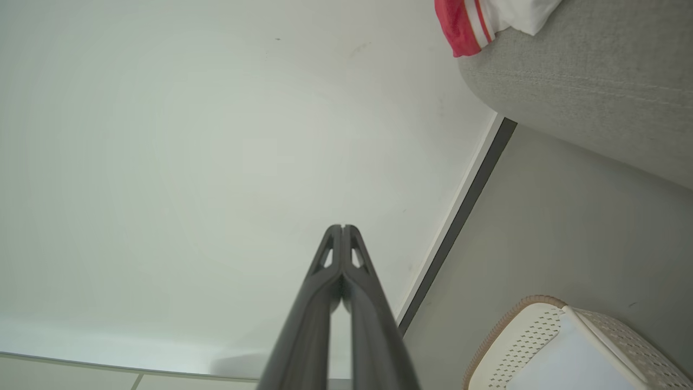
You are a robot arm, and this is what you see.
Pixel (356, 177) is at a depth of 69 centimetres.
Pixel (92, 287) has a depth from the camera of 81 centimetres.
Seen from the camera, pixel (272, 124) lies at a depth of 61 centimetres.
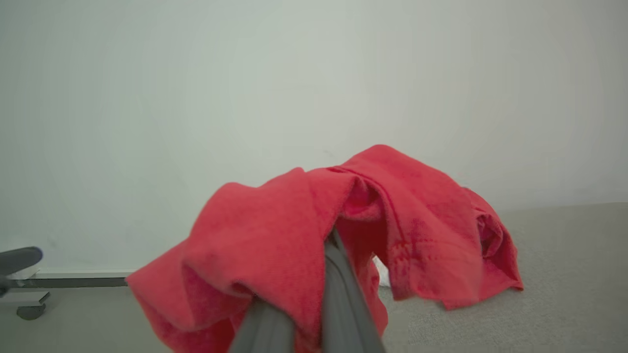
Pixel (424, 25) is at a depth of 55 centimetres.
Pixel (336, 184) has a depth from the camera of 9 centimetres.
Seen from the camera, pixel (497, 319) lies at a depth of 25 centimetres.
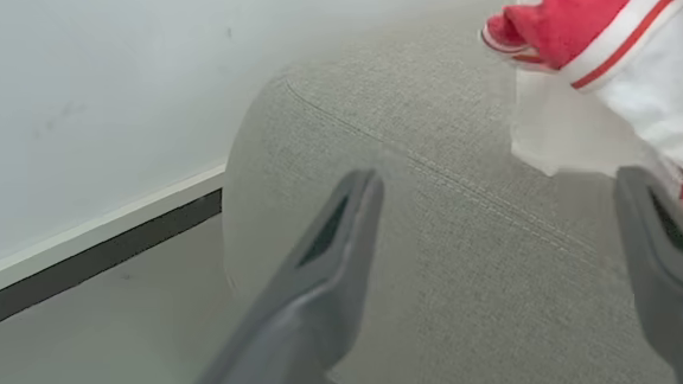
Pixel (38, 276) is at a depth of 69 centimetres.
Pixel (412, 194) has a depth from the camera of 40 centimetres.
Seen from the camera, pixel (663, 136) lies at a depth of 21 centimetres.
